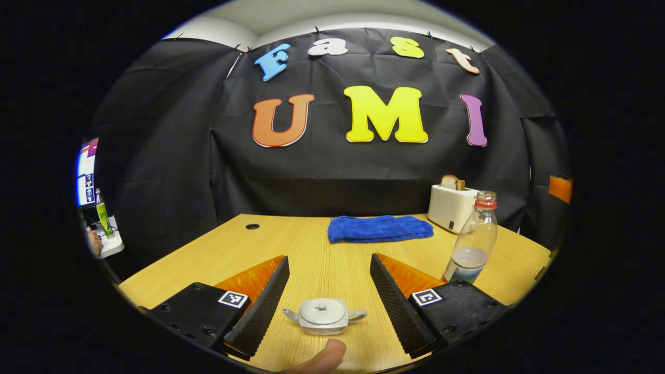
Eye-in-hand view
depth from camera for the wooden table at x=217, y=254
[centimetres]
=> 32.5 centimetres
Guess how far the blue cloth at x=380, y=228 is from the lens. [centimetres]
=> 46.7 centimetres
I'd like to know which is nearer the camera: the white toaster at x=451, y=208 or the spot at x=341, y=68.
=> the white toaster at x=451, y=208
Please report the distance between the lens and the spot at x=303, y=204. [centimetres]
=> 67.7 centimetres
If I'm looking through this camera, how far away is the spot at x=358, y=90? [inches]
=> 23.3 inches
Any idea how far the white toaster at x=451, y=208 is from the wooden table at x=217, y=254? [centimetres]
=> 69.5 centimetres
